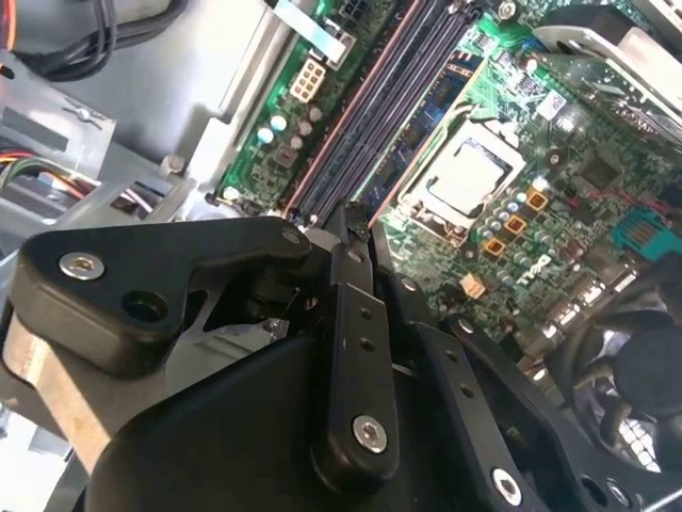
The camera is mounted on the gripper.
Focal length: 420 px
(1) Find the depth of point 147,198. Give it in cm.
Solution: 23.3cm
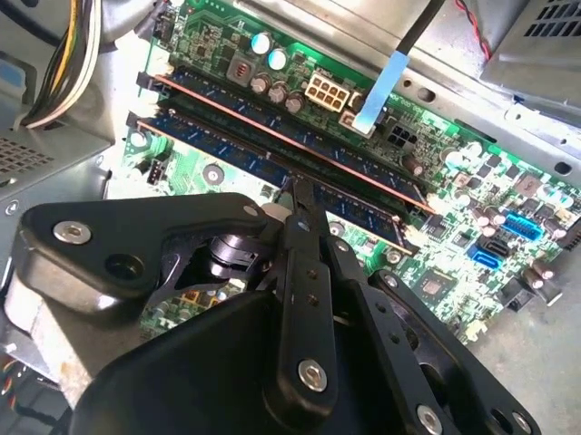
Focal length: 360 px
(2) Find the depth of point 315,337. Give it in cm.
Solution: 7.1cm
